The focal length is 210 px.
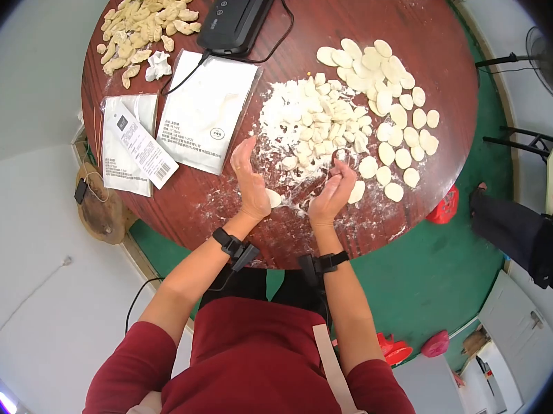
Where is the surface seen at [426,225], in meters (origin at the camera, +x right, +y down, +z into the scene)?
(1.065, 0.126, 1.232)

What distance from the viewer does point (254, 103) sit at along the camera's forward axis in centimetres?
40.2

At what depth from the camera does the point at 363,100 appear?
389 millimetres

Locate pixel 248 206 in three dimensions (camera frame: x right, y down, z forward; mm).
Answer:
(-54, -1, 405)

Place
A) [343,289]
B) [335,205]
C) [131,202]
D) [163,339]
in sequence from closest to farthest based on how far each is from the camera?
[163,339] → [343,289] → [335,205] → [131,202]

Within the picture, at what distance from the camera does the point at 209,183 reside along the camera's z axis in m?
0.472

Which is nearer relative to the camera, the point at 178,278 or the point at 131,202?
the point at 178,278

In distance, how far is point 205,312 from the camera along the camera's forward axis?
0.477 metres

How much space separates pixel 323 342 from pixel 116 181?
0.615 metres

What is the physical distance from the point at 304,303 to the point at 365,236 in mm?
297

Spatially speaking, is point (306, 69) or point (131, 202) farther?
point (131, 202)

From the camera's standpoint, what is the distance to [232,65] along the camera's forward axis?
356 millimetres

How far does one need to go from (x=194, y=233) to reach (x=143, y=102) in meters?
0.355

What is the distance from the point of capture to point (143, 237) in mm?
1418

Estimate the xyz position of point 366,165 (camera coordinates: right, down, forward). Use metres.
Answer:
(0.201, -0.093, 0.440)

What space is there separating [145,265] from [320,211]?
1.553m

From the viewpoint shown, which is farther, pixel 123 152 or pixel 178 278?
pixel 123 152

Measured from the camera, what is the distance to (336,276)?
387 millimetres

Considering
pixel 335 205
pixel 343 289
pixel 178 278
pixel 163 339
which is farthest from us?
pixel 335 205

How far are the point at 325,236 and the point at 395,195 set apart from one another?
8.57 inches

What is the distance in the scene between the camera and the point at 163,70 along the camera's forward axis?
355mm

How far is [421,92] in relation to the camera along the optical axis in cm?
36.8

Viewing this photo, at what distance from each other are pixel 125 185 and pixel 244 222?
34.9 cm
